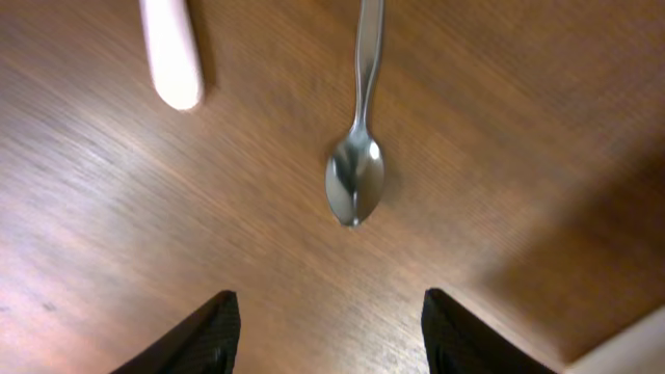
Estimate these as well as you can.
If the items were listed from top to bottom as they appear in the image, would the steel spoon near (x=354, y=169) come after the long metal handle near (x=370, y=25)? Yes
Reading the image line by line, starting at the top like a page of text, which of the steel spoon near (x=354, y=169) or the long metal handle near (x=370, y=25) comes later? The steel spoon
